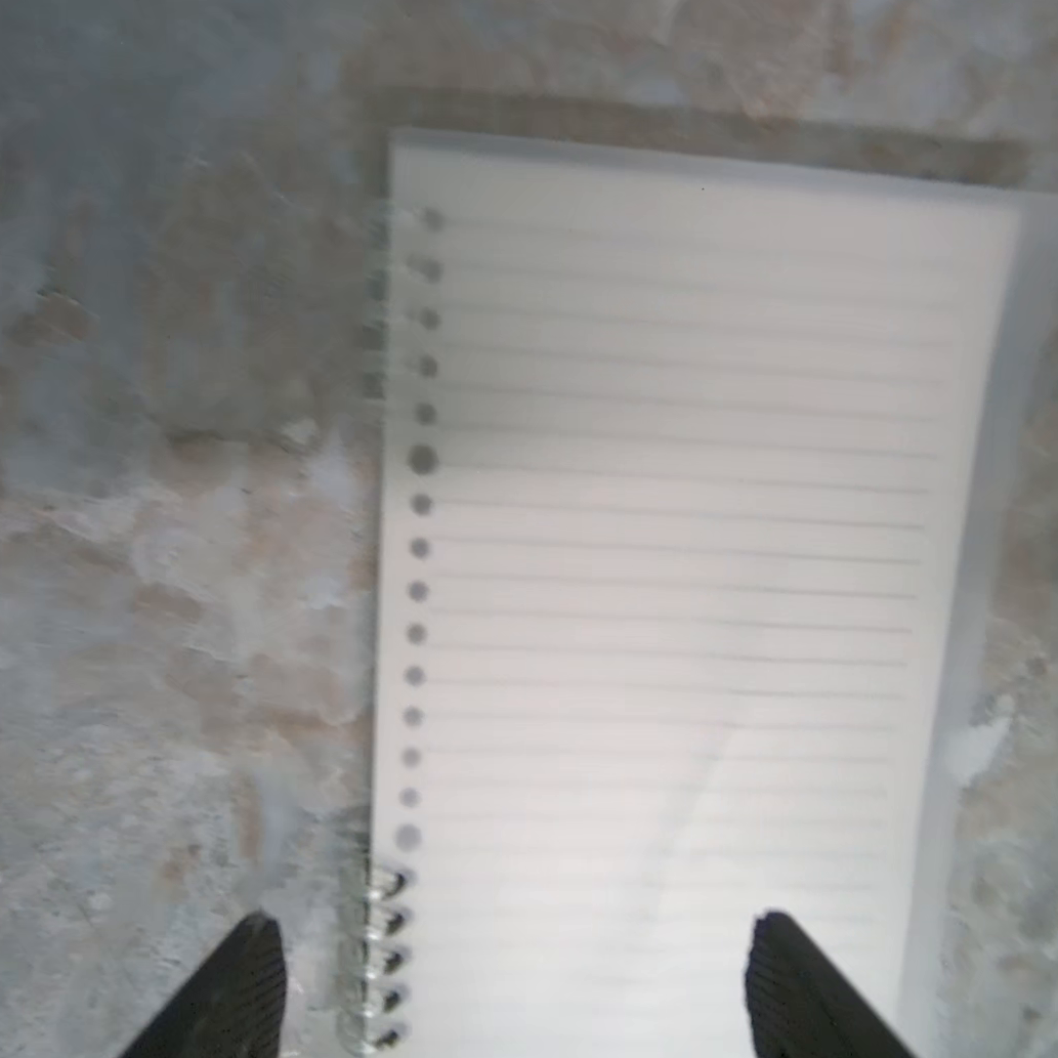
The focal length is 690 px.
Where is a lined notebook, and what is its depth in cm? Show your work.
Location: (673, 612)
Edges: (377, 617), (981, 636)
Apparent span = √((981 − 377)² + (636 − 617)²) = 604 px
Actual span ≈ 15.6 cm
Distance = focal length × actual span / apparent span = 690 × 15.6 / 604 = 17.8 cm
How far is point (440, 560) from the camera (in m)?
0.171
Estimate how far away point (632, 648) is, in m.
0.175
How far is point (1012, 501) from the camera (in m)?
0.174
